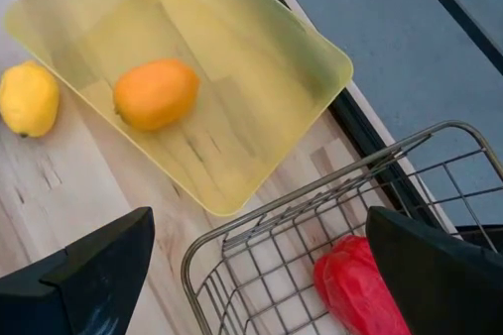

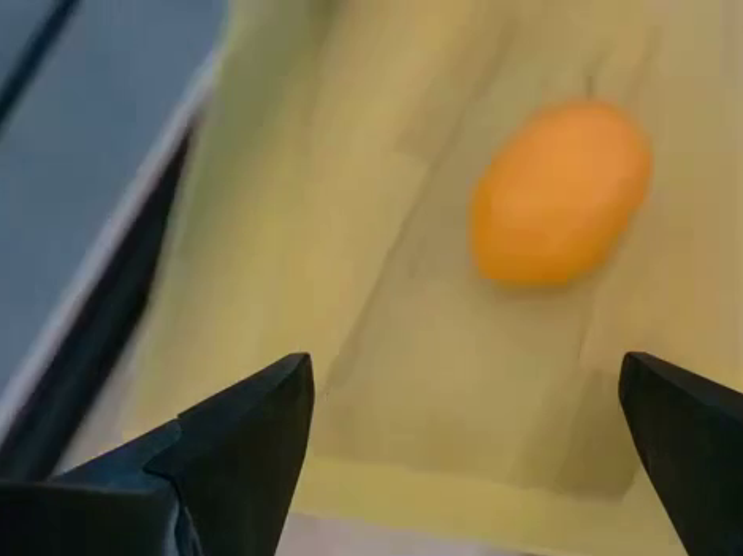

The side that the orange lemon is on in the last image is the right.
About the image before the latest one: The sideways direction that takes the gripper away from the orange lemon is right.
